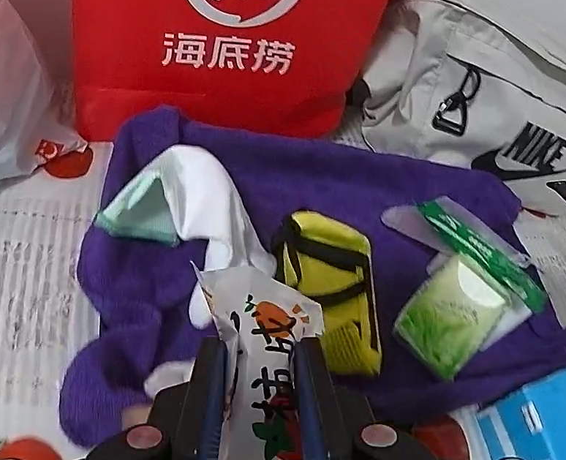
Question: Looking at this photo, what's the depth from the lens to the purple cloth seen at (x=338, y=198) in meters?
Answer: 0.365

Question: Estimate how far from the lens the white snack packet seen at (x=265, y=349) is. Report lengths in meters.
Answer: 0.123

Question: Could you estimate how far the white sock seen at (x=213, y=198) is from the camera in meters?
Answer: 0.254

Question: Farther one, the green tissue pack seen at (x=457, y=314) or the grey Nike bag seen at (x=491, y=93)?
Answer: grey Nike bag

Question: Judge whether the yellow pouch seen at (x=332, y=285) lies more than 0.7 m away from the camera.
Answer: No

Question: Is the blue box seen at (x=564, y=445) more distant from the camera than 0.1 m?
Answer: Yes

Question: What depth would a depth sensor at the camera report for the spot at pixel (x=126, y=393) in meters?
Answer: 0.184

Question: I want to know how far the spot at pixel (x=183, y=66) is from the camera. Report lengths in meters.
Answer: 0.306

